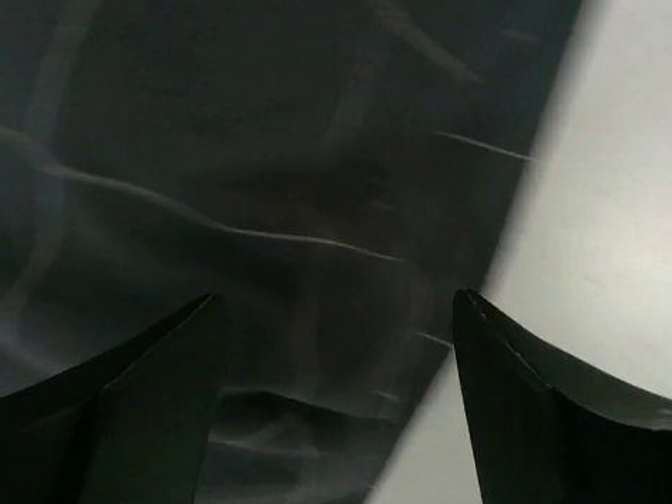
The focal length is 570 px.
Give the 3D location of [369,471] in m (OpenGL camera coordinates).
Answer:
(0.018, -0.116, -0.302)

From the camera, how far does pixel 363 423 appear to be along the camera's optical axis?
0.286m

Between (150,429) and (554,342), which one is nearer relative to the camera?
(150,429)

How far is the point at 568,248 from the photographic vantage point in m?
0.248

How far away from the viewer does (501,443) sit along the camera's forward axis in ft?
0.330

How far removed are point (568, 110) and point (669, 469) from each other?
211 millimetres

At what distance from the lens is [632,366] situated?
0.259 m

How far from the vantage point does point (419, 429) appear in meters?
0.289

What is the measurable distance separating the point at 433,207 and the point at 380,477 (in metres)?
0.150

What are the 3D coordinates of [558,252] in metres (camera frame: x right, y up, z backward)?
(0.100, 0.000, -0.249)

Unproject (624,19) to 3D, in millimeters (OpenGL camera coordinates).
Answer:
(116, 93, -216)

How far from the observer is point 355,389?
0.277 m

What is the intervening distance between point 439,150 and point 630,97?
81mm

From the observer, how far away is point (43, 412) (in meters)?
0.076

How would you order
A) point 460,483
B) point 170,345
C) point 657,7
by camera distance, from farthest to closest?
point 460,483 → point 657,7 → point 170,345

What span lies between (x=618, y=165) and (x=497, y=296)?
0.078 metres

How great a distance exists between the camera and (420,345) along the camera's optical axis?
0.270m

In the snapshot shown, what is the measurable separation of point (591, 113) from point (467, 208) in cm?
6.5

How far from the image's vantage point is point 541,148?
238mm

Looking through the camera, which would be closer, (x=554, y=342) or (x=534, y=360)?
(x=534, y=360)

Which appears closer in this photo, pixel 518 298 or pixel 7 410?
pixel 7 410

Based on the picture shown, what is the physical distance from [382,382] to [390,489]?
6.8 centimetres

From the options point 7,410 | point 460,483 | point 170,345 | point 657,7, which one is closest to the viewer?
point 7,410
